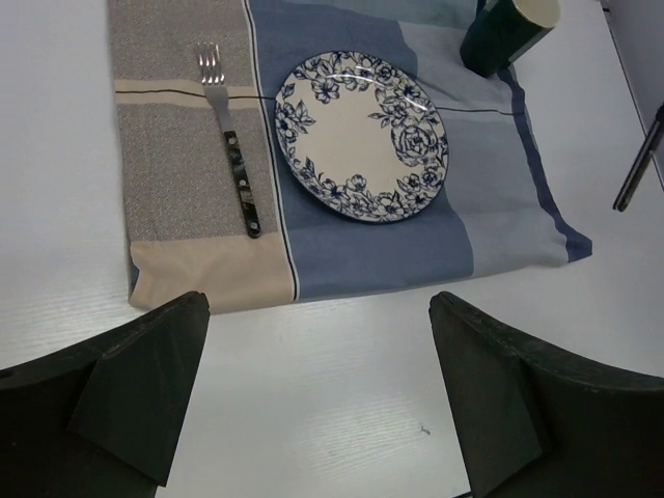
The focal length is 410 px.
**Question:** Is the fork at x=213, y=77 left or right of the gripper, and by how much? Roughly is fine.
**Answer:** Should be 5 in left.

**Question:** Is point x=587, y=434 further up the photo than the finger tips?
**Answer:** No.

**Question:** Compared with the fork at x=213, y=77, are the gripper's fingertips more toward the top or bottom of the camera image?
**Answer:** The gripper's fingertips are nearer the bottom of the camera image than the fork at x=213, y=77.

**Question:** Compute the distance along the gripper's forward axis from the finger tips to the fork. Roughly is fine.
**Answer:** That'd be 13 in.

